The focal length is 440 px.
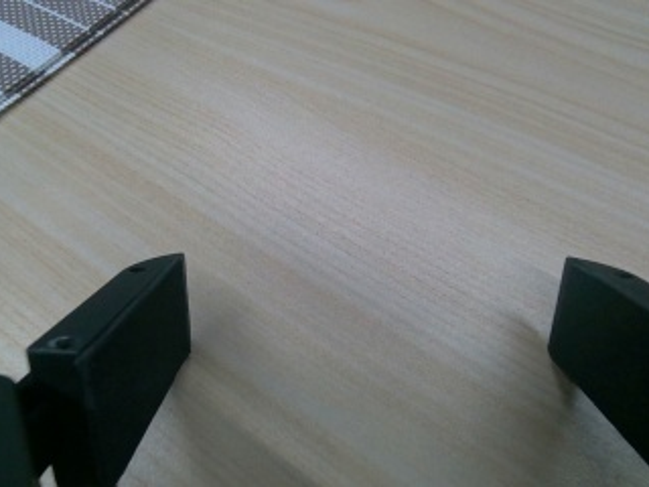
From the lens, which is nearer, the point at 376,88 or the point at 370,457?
the point at 370,457

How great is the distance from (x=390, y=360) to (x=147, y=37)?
13.6 cm

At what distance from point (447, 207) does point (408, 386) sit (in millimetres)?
49

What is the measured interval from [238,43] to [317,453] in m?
0.130

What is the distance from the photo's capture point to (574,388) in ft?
0.318

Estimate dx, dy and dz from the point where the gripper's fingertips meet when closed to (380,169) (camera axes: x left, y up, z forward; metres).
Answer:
(-0.007, 0.028, 0.013)

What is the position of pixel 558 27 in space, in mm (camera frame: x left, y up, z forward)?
(-83, 77, 155)

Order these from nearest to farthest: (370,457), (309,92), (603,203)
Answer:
1. (370,457)
2. (603,203)
3. (309,92)

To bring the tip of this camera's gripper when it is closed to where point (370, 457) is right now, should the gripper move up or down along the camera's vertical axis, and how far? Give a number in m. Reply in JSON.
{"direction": "down", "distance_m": 0.038}

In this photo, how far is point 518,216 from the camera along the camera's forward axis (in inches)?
4.65

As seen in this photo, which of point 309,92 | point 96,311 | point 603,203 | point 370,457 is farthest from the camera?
point 309,92

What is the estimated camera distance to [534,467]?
8.9 cm

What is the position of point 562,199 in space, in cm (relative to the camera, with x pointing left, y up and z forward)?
(-6.5, 1.2, 12.1)

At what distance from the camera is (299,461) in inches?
3.55

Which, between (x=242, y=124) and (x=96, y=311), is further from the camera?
(x=242, y=124)

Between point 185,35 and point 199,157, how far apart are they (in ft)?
0.183

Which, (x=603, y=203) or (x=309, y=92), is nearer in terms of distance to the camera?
(x=603, y=203)

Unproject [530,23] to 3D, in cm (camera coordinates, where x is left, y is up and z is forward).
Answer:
(-7.4, 7.9, 15.7)

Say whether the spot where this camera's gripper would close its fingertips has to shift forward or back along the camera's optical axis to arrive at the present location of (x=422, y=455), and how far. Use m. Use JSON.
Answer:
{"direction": "back", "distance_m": 0.022}

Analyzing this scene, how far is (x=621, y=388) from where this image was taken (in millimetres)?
69

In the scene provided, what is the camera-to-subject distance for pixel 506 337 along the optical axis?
10.2 centimetres

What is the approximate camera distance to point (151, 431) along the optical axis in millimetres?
92

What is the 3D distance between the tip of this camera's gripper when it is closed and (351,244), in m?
0.007

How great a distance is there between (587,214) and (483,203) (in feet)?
0.091

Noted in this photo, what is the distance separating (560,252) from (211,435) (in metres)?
0.095

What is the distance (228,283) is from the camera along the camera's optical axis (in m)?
0.109

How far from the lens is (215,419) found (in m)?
0.094
